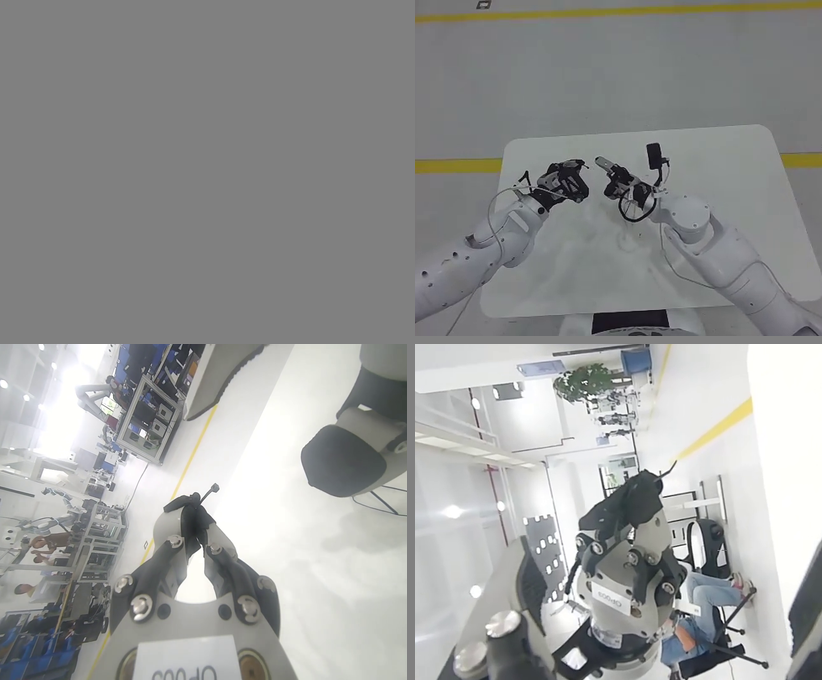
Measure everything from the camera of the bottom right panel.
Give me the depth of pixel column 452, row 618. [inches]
218.3in
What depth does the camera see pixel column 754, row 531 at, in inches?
87.4in
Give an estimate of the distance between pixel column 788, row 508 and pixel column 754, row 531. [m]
1.998m
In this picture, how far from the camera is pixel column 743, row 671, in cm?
303.5cm
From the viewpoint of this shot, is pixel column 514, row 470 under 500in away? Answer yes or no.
Yes
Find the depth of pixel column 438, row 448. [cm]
655.3cm
